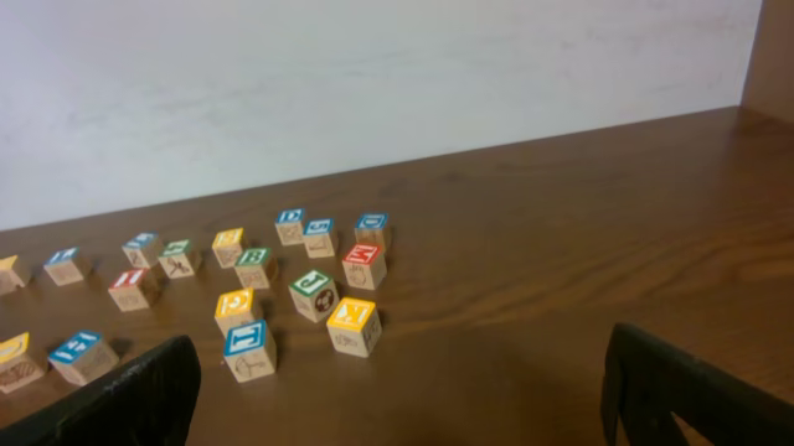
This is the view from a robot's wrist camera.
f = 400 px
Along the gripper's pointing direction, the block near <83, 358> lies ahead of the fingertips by 17.0 cm.
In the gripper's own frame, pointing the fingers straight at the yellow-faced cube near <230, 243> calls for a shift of 17.7 cm to the left and 12.9 cm down.
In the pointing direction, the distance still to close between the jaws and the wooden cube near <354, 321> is 17.1 cm.
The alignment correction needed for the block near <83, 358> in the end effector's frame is 24.8 cm to the left and 16.1 cm down.
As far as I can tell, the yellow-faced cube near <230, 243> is 43.1 cm from the camera.
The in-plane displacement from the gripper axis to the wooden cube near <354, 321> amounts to 3.0 cm to the left and 12.2 cm down.
